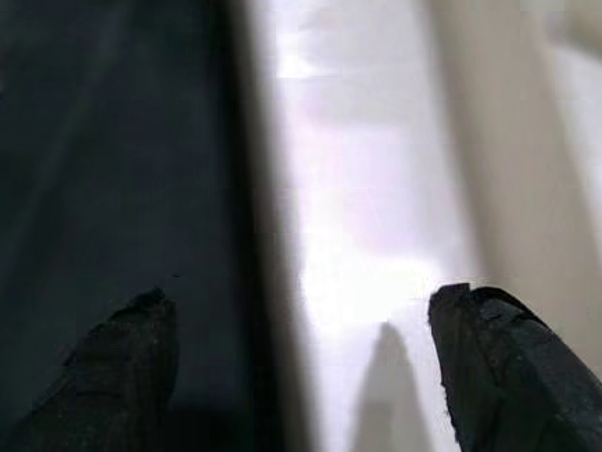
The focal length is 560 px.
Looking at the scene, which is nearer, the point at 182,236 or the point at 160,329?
the point at 160,329

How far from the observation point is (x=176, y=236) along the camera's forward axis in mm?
154

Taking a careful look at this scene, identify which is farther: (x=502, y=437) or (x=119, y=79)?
(x=119, y=79)

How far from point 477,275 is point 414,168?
39mm

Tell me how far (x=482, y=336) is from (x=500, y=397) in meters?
0.010

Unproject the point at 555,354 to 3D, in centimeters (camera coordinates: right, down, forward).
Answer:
(3.4, 1.7, 7.7)

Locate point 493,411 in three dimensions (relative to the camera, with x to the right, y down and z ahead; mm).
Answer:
(26, 26, 79)

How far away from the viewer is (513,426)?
0.243 feet

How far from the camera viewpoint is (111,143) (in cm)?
16.1

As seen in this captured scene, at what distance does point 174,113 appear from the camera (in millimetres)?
170

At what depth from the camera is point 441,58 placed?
7.93 inches

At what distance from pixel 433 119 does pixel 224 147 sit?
0.233ft

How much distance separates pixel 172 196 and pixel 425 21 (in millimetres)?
113

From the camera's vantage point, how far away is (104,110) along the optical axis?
164 mm

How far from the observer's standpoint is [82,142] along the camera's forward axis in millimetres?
157

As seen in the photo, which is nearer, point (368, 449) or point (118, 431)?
point (118, 431)

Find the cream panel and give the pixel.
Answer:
(365, 200)

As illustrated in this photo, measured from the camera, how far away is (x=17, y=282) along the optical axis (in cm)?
13.3
